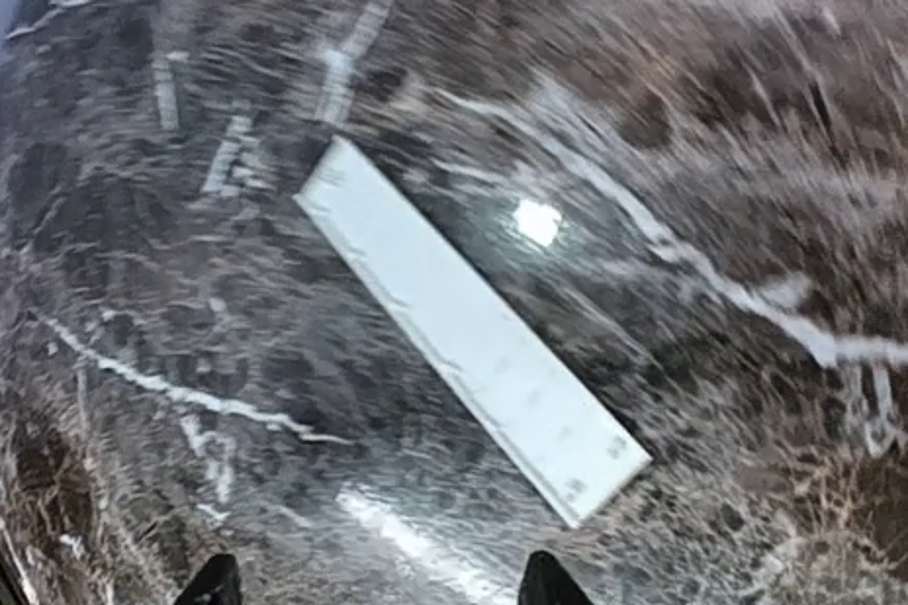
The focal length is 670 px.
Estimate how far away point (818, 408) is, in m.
0.133
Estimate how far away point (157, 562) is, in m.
0.274
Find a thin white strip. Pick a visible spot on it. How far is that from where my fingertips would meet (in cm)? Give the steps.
Where the fingertips would meet: pixel (379, 584), depth ≈ 9.4 cm
Thin white strip: pixel (576, 453), depth ≈ 16.8 cm
Ahead = object depth − fingertip depth = 16.8 − 9.4 = 7.4 cm
Right of the fingertips ≈ 5.3 cm
Down from the fingertips ≈ 0.4 cm
Straight-line distance = √(ahead² + right² + down²) = √(7.4² + 5.3² + 0.4²) = 9.1 cm
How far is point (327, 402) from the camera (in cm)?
22.8
